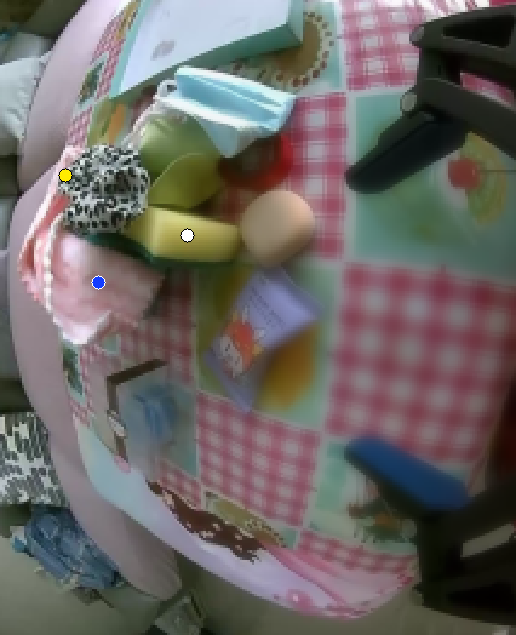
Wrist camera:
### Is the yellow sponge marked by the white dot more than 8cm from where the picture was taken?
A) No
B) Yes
B) Yes

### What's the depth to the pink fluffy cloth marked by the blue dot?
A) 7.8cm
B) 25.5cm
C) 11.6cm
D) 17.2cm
D) 17.2cm

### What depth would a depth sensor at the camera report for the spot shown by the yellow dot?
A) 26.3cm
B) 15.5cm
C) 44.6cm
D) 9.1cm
B) 15.5cm

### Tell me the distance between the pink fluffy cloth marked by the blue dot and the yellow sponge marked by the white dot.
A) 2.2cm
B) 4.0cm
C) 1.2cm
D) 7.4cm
D) 7.4cm

